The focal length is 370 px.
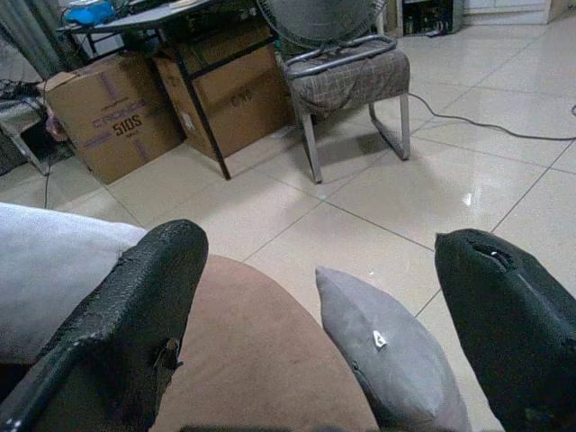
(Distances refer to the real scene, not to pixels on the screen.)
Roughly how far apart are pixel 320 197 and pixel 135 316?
132.3 centimetres

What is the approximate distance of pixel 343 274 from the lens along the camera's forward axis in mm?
609

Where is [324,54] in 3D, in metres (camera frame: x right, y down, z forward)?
(0.131, -0.621, 1.403)

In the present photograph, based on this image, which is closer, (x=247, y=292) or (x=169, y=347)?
(x=169, y=347)

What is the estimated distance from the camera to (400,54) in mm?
1210

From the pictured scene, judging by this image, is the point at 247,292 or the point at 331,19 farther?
the point at 331,19

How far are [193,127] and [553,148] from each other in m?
1.494

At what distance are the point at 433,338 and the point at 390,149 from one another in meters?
1.078

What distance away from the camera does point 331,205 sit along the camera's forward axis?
1.329 metres

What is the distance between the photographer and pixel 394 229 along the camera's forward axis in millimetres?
1163

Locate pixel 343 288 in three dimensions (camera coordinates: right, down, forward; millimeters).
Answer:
(83, 112, 574)

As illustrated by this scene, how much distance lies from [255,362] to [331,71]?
101.4cm

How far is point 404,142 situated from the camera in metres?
1.386

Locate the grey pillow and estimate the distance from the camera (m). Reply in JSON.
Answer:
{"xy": [396, 361], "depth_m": 0.468}

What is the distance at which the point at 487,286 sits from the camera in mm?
77

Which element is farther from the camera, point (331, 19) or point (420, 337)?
point (331, 19)

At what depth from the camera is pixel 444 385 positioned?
0.465 meters

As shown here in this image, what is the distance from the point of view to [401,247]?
1.095m
